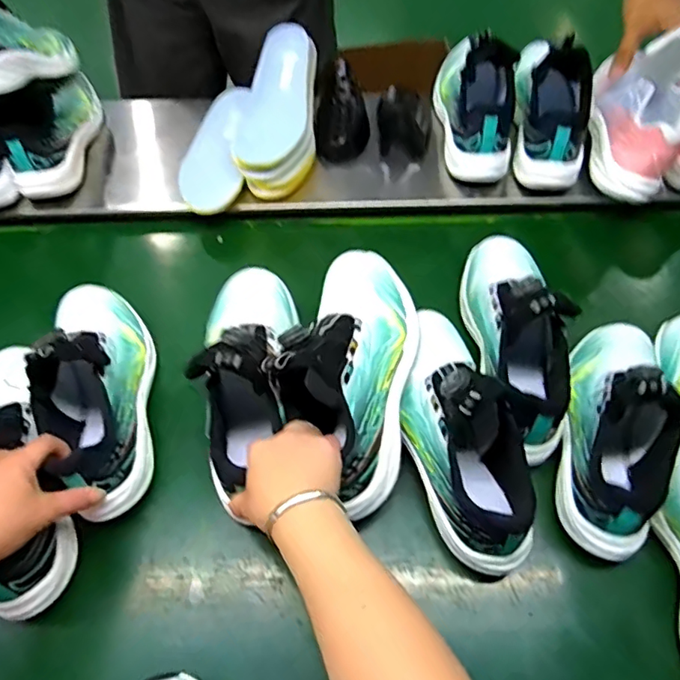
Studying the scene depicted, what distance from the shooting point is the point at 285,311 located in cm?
54.7

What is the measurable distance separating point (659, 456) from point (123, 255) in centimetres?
66.6

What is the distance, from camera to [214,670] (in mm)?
455

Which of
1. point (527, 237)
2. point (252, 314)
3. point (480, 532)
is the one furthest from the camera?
point (527, 237)

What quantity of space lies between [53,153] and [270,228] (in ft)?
0.94

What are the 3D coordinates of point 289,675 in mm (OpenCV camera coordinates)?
(-42, 278, 446)

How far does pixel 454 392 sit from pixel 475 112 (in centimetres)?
38.5

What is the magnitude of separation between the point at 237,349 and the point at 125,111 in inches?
22.75

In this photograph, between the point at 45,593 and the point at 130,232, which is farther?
the point at 130,232

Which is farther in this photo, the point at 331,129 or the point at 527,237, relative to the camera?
the point at 527,237

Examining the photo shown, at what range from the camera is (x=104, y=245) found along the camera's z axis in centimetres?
73.5

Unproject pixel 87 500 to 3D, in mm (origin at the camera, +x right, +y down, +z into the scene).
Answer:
(-215, 137, 460)

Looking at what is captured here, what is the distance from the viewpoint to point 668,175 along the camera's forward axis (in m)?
0.68

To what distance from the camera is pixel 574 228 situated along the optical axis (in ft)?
2.65

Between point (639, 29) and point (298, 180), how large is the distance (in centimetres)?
45.8

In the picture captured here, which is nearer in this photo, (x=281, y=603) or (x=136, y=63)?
(x=281, y=603)

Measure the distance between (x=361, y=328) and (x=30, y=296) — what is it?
54.6cm

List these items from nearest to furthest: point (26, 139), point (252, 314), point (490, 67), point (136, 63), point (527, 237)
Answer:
point (252, 314) < point (26, 139) < point (490, 67) < point (527, 237) < point (136, 63)

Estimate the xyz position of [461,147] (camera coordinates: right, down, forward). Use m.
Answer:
(0.156, -0.247, 0.689)

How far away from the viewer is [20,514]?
1.333ft

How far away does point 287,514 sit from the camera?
0.36 metres

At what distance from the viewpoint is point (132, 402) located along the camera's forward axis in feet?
1.74

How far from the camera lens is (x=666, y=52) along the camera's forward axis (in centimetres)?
65.8
